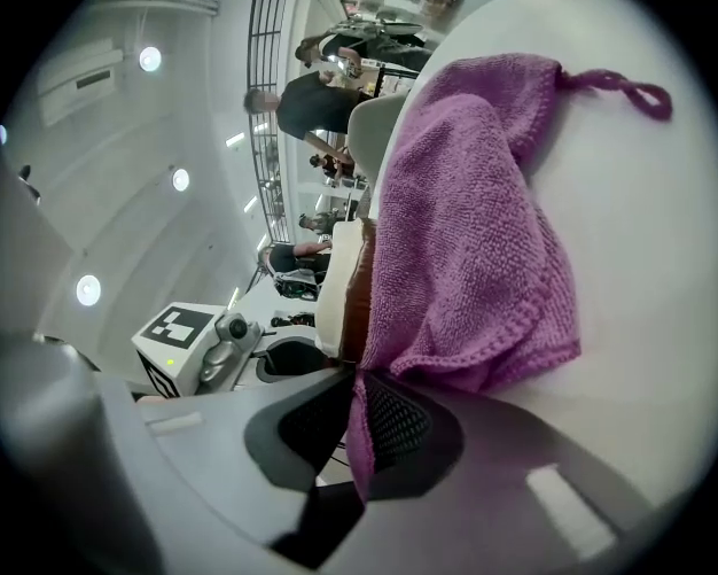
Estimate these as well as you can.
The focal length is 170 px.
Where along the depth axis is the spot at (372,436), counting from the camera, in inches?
3.6 in.
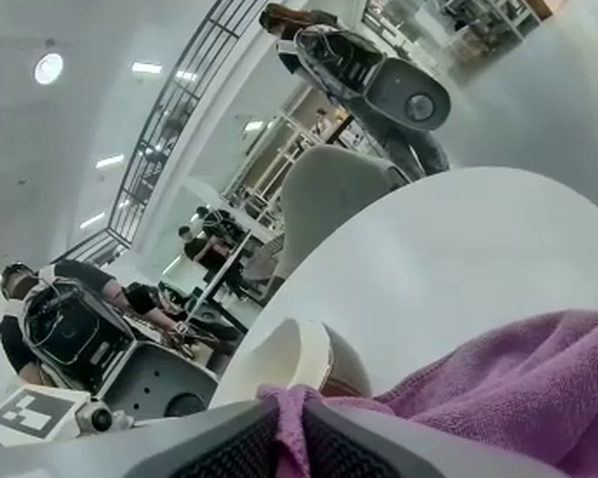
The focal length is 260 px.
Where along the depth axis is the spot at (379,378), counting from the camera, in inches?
6.8 in.
